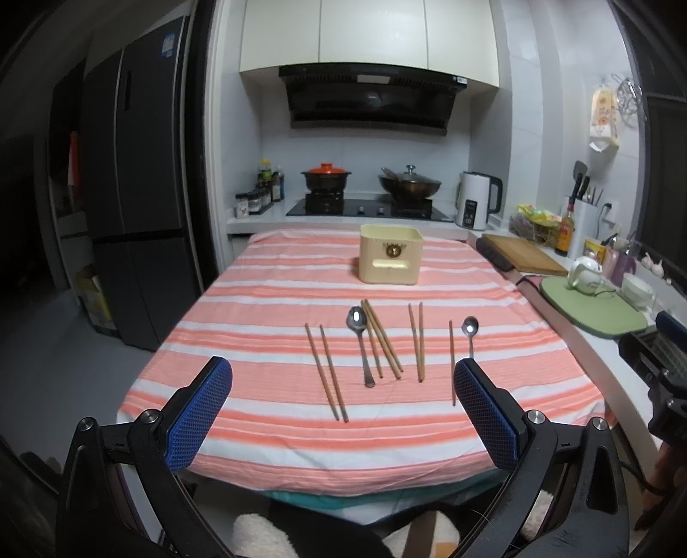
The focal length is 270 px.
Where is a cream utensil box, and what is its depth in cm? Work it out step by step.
Pixel: (390, 260)
Opposite edges: (359, 253), (421, 255)
Apparent span = sqrt((421 - 359)**2 + (255 - 253)**2) = 62 px
True span ~ 16.0 cm
Depth = focal length * true span / apparent span = 270 * 16.0 / 62 = 69.7 cm
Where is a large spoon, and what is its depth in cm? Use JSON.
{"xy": [360, 339], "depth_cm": 49.3}
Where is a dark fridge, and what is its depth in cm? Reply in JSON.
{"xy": [129, 206], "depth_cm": 95.7}
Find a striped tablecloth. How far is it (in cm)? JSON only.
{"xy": [266, 301], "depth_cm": 60.9}
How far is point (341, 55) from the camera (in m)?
0.86
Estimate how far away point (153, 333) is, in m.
1.29
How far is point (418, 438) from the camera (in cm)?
29.7
